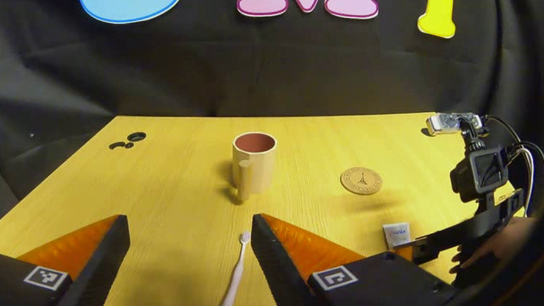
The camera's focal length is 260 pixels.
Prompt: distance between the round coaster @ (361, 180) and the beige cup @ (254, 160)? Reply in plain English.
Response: That's roughly 0.238 m.

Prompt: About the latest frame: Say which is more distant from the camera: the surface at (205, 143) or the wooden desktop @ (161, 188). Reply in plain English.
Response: I'd go with the surface at (205, 143).

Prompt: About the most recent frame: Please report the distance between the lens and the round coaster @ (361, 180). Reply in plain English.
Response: Looks like 0.503 m.

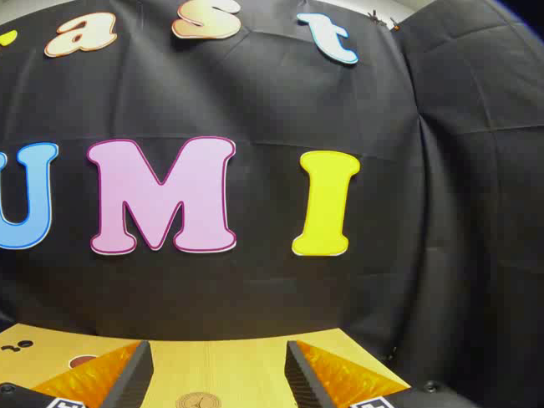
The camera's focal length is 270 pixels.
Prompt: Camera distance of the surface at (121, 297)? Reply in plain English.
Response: That's 0.585 m.

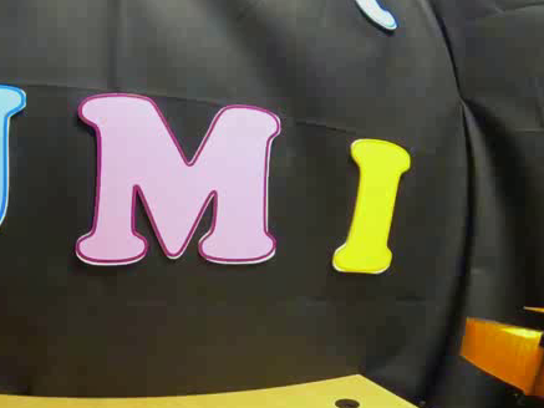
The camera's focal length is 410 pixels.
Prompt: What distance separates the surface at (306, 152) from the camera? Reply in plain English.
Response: Estimated at 0.768 m.

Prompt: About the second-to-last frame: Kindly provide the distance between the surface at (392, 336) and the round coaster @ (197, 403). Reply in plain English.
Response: ~0.668 m

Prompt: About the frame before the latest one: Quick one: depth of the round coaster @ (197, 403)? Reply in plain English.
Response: 0.374 m.

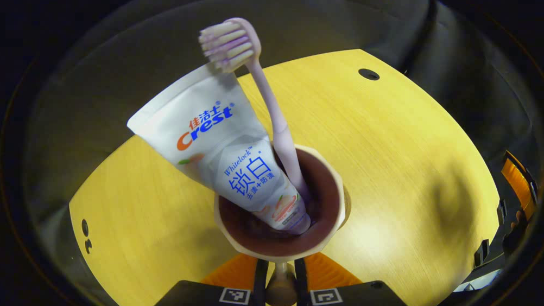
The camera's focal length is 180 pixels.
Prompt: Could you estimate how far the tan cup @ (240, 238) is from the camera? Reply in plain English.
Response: The depth is 0.086 m.

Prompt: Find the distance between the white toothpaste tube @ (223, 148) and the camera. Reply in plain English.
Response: 0.069 m, roughly.

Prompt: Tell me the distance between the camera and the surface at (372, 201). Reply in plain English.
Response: It's roughly 0.203 m from the lens.

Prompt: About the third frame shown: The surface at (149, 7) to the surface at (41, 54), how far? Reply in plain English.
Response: approx 0.227 m

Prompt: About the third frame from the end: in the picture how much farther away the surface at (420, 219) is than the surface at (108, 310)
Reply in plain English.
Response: Around 0.208 m, I think.

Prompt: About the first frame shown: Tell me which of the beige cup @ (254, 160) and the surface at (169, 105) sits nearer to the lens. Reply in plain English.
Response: It's the beige cup @ (254, 160).

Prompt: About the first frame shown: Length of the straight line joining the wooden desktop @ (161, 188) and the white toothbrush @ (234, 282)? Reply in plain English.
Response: Approximately 0.257 m.

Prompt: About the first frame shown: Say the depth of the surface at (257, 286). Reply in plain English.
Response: It's 0.301 m away.

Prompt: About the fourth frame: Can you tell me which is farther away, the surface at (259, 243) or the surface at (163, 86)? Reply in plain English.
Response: That would be the surface at (163, 86).

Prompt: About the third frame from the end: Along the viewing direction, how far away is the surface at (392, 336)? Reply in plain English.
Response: Around 0.742 m.

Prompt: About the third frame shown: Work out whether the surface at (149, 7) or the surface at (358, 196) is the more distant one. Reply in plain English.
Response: The surface at (358, 196), I'd say.

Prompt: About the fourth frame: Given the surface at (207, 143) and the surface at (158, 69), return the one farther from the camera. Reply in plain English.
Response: That would be the surface at (158, 69).

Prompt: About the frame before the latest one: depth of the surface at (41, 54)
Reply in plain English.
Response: Somewhere near 0.540 m.

